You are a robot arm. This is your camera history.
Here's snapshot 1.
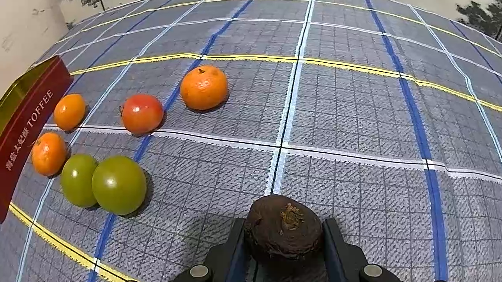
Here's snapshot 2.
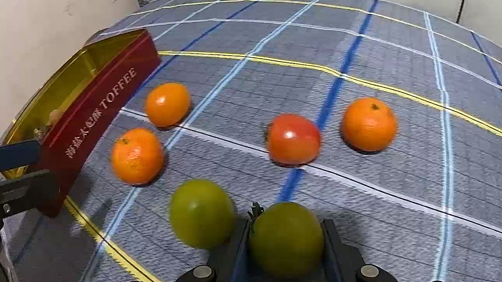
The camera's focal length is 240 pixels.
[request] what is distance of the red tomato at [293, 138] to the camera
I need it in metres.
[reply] about 0.138 meters
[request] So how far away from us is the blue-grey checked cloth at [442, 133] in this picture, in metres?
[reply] about 0.166 meters
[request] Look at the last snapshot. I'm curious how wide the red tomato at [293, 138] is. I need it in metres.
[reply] about 0.033 meters
